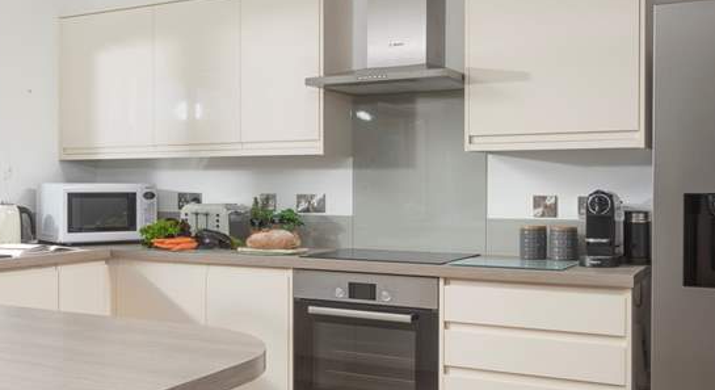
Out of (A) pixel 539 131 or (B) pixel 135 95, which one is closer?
(A) pixel 539 131

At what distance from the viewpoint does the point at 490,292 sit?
3.03m

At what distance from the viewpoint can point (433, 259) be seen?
11.0ft

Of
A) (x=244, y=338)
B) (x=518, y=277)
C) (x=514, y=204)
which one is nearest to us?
(x=244, y=338)

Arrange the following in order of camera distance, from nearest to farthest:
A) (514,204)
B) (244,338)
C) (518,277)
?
(244,338) → (518,277) → (514,204)

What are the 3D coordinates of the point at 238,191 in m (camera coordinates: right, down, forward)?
(-0.60, -0.02, 4.11)

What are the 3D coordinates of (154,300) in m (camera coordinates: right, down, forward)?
(-0.90, 0.46, 3.58)

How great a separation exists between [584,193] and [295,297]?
47.4 inches

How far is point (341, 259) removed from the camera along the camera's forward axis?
329 centimetres

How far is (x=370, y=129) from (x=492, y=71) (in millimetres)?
724

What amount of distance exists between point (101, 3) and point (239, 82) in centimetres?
124

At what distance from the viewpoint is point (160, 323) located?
140 cm

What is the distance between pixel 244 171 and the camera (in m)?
4.09

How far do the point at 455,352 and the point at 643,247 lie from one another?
2.62 ft

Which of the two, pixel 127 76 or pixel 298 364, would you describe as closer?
pixel 298 364

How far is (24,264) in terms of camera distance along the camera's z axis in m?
3.16

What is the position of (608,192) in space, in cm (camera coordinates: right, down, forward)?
(92, -1, 335)

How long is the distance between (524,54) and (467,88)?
244 millimetres

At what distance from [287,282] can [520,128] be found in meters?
1.06

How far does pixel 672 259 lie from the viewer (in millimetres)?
2733

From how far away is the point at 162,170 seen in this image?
428 centimetres

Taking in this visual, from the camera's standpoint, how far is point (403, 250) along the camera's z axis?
3745 millimetres
